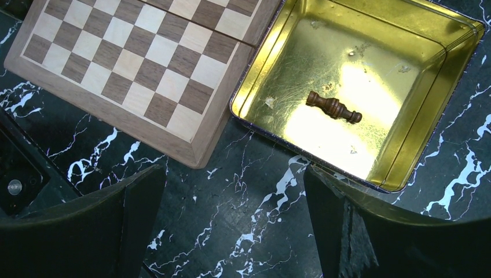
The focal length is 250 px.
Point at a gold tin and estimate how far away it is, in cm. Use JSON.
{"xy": [377, 53], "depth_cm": 26.7}
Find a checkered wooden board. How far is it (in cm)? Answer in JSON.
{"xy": [142, 58], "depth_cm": 28.4}
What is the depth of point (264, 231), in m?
0.274
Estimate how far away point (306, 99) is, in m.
0.274
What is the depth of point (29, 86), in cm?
33.4
